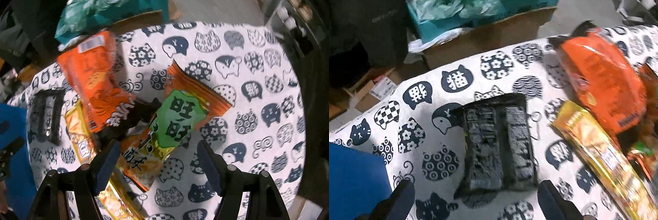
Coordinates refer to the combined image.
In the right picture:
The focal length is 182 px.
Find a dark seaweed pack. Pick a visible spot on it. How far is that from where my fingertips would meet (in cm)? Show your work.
Where the fingertips would meet: at (474, 179), depth ≈ 13.1 cm
Dark seaweed pack: at (496, 144), depth ≈ 17.0 cm
Ahead = object depth - fingertip depth = 17.0 - 13.1 = 3.9 cm
Right of the fingertips ≈ 2.0 cm
Down from the fingertips ≈ -2.3 cm
Distance = √(ahead² + right² + down²) = √(3.9² + 2.0² + (-2.3)²) = 4.9 cm
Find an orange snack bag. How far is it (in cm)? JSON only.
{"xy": [604, 83], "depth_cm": 15.6}
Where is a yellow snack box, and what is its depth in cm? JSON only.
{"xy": [609, 163], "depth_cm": 16.2}
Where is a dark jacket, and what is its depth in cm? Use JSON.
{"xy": [357, 0], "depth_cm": 17.6}
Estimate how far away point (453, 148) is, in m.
0.197
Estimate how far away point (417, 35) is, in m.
0.308
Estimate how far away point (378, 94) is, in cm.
50.1
